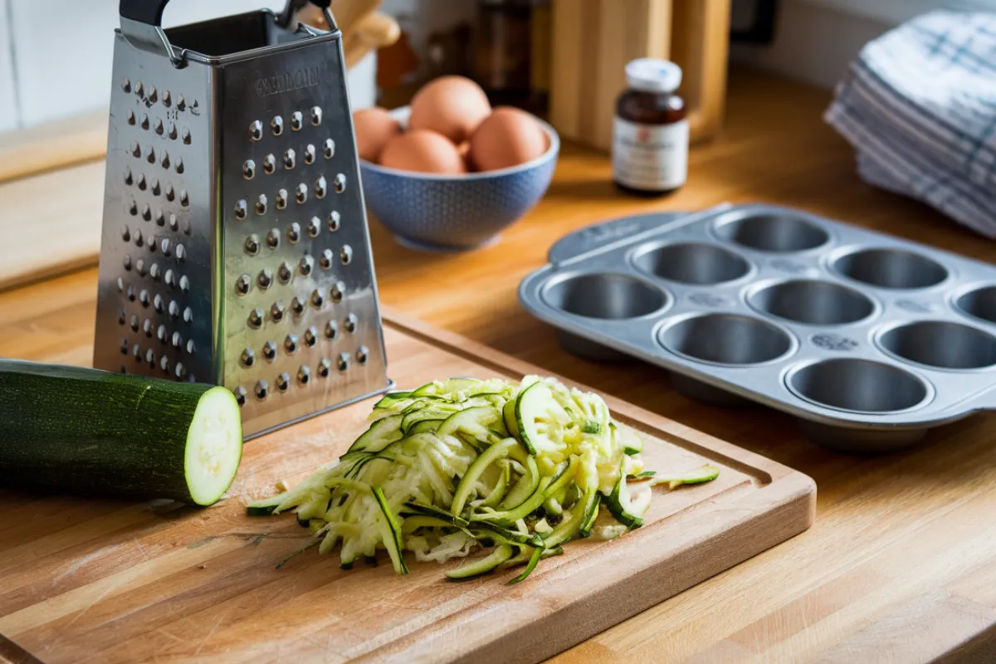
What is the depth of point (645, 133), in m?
1.537
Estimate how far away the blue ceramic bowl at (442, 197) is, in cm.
142.9
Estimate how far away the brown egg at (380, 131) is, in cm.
145.6
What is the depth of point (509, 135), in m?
1.435
